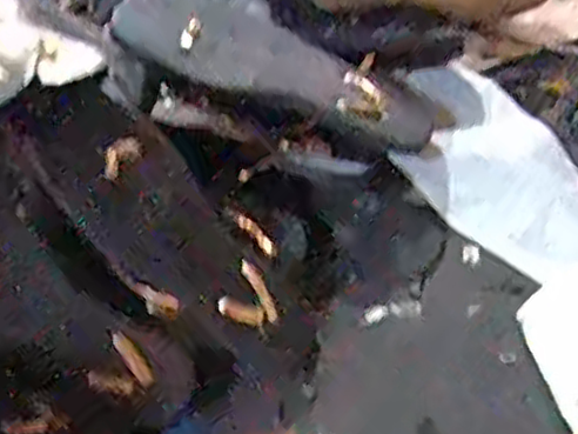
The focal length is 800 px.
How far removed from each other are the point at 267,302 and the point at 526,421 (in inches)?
7.49

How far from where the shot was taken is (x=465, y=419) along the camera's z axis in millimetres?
540

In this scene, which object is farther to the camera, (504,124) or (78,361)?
(504,124)

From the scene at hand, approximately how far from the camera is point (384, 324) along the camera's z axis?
592 millimetres

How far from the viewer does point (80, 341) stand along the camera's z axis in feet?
1.767

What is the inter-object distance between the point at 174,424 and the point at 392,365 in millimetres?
160

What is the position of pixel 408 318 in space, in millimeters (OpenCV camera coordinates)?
(88, 75, 592)

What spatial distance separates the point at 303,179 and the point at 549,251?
19.4 cm

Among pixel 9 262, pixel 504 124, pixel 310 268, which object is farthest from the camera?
pixel 504 124

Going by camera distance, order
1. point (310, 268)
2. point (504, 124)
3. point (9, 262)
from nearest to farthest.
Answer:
point (9, 262) → point (310, 268) → point (504, 124)

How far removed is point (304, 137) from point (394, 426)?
237 mm

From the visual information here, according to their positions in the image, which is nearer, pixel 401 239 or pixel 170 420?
pixel 170 420

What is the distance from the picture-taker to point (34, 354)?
523 millimetres

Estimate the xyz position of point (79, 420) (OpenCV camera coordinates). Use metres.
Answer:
(-0.140, 0.136, 0.525)

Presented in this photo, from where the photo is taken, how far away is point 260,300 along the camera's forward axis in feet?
1.861

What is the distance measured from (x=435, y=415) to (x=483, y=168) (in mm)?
223

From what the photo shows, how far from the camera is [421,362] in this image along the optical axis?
571 millimetres

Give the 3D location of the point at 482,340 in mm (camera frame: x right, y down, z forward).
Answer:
(137, 88, 573)

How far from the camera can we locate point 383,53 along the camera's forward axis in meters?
0.770

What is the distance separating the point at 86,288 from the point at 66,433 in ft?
0.322

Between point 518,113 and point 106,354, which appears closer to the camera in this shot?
point 106,354

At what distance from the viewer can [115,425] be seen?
20.97 inches

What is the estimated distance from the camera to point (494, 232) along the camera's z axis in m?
0.627
